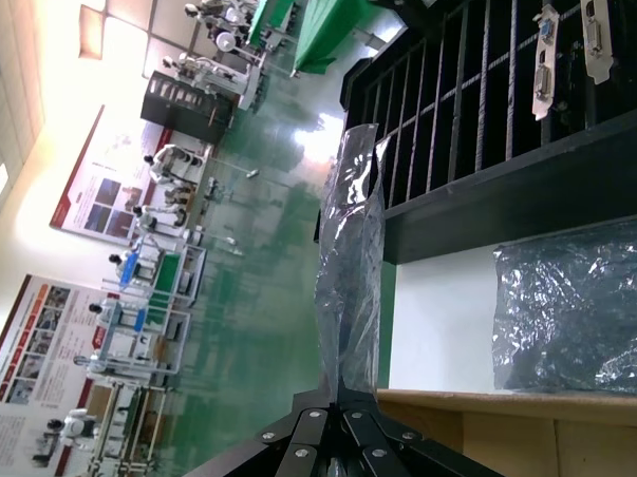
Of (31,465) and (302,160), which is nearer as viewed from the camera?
(302,160)

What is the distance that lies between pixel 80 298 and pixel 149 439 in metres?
2.504

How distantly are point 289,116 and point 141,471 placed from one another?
504.0 centimetres

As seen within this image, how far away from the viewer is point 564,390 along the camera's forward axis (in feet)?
1.327

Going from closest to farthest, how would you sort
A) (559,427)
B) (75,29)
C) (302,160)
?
(559,427)
(302,160)
(75,29)

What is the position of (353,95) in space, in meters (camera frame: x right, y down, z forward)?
(0.063, -0.261, 0.753)

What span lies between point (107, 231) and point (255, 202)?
3.411 metres

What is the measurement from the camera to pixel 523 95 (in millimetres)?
426

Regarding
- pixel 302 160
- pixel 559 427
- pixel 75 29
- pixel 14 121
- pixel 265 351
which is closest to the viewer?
pixel 559 427

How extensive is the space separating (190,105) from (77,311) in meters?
3.865

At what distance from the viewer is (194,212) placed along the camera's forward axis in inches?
192.36

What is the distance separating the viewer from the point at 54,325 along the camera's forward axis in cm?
635.2

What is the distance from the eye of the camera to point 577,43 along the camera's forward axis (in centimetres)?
36.7

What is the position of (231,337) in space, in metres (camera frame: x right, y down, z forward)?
(-0.886, 1.008, 4.238)

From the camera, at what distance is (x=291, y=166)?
161.66 inches

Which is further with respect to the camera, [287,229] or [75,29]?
[75,29]

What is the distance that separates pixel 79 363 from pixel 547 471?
7.153 m

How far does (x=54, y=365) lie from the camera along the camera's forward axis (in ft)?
20.537

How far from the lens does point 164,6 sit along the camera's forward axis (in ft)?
21.793

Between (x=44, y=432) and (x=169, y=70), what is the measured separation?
6.105 metres

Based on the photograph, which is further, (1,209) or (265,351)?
(1,209)

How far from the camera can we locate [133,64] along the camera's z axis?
7366mm

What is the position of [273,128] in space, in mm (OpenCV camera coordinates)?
(-570, -1384, 5184)
